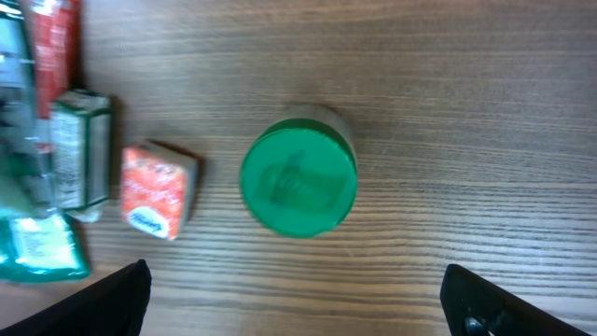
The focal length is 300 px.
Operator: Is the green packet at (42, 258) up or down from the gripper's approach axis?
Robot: down
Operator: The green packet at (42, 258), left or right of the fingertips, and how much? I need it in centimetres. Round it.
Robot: left: 27 cm
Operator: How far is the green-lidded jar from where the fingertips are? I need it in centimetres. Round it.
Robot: about 7 cm
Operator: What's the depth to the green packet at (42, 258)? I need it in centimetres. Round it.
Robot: about 31 cm
